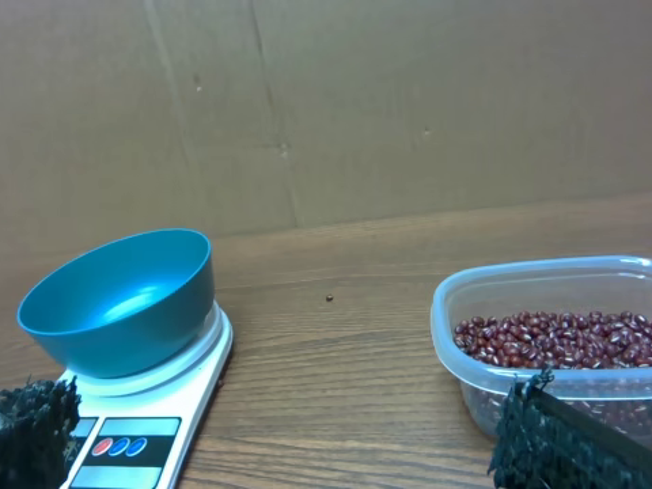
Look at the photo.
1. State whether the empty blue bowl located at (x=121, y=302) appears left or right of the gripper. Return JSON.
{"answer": "left"}
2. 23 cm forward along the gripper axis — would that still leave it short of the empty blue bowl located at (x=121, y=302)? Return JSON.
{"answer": true}
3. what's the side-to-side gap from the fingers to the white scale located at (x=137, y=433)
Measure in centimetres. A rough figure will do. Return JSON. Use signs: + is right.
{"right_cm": -11}
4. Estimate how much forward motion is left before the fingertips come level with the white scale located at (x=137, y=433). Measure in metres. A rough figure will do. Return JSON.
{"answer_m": 0.16}
